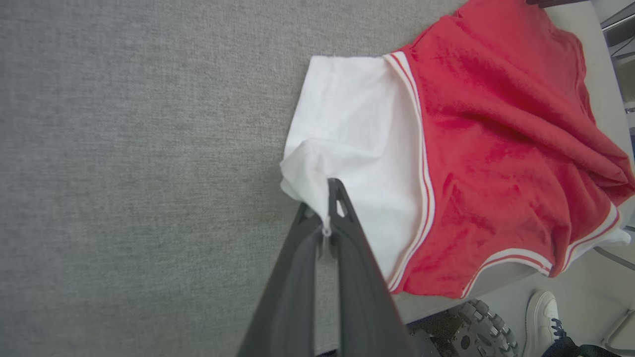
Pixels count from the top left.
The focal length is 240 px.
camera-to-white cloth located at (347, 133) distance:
5.7 in
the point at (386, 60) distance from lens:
6.1 in
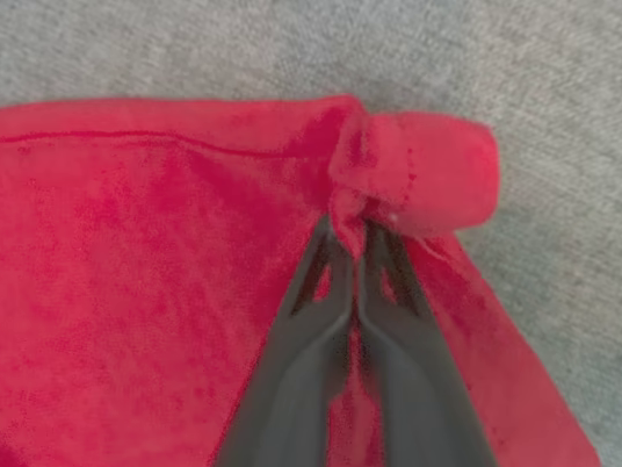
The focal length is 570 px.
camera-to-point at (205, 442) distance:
4.7 in
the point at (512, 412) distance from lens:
4.3 in
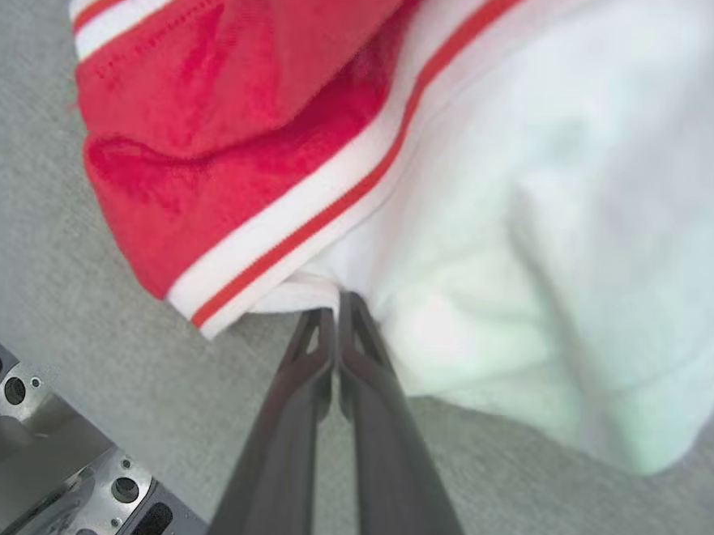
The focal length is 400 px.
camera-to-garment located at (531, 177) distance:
3.4 in
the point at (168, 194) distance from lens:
3.8 in
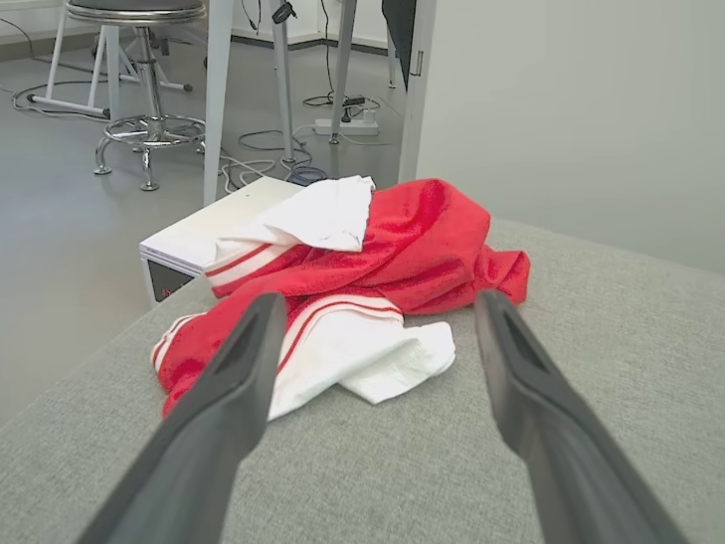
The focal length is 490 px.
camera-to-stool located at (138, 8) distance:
44.0 in
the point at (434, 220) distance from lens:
12.8 in
